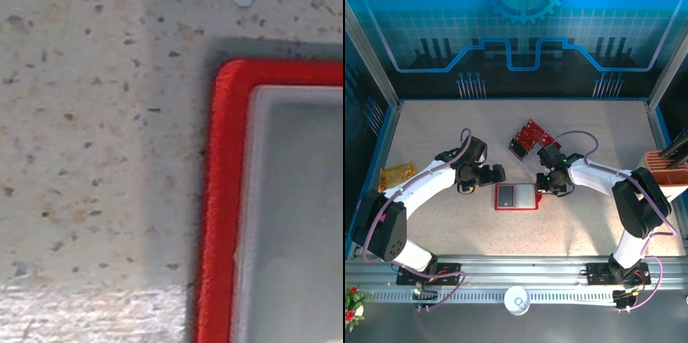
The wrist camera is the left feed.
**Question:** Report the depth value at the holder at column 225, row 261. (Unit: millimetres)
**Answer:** 178

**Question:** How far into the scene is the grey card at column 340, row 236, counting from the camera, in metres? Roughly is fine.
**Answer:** 0.18

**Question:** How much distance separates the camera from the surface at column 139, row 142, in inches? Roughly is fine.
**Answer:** 7

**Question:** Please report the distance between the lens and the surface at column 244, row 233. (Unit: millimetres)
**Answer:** 175

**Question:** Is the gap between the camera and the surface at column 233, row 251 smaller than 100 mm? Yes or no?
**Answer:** No

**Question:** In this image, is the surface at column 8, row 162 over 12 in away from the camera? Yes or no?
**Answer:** No

